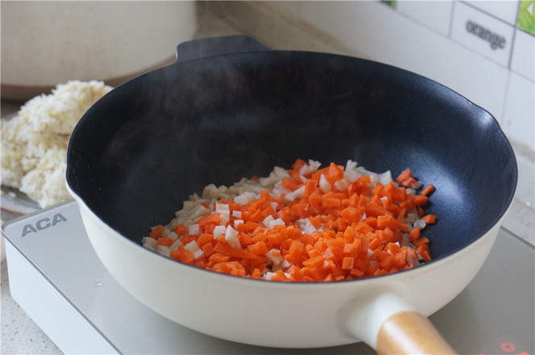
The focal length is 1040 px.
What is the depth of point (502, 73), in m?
0.849
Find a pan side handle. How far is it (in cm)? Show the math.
Pixel: (217, 47)
Edges: (177, 51), (272, 49)
Span in the image = √((272 - 177)² + (51 - 49)²) = 95 px
Real span ≈ 7.1 cm
Distance from the camera = focal length · real span / span in the image = 1040 · 7.1 / 95 = 77.7 cm
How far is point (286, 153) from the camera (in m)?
0.785
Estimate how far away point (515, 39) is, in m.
0.828
